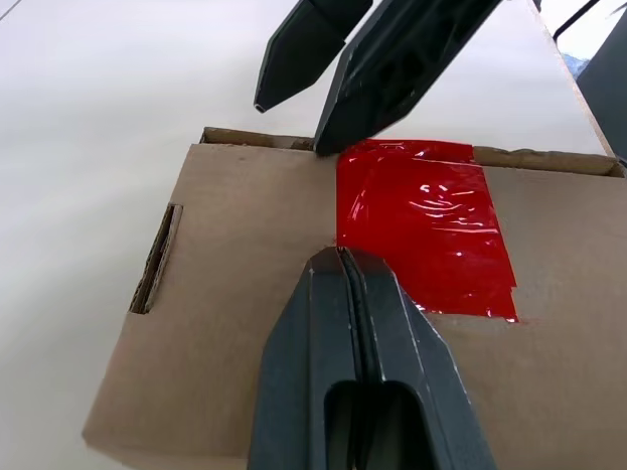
Input: camera to the surface at (498,422) distance pls
(in millimeters) Tell me briefly.
Output: Approximately 81 millimetres.
Input: Could you tell me how far apart the surface at (410,260) and the surface at (139,454) really are? (in millimeters) Tell me briefly.
Output: It comes to 74 millimetres.
Input: Checking: how far is the surface at (223,409) from my camera right now? (in millimeters) Tell me briefly.
Output: The surface at (223,409) sits about 79 millimetres away.
Input: What's the distance from my viewpoint to the surface at (410,260)? (in millimeters) Tell me briefly.
Output: It's about 104 millimetres away.
Input: Need depth of the surface at (134,304) from the camera. (in millimeters) Tell me briefly.
Output: Roughly 93 millimetres from the viewpoint.
Input: depth from camera for the surface at (609,237)
(in millimeters) Tell me briefly.
Output: Maybe 110 millimetres.
Input: Could you work out the distance between the surface at (609,237) and the surface at (223,409)? (in millimeters) Tell me briefly.
Output: About 112 millimetres.
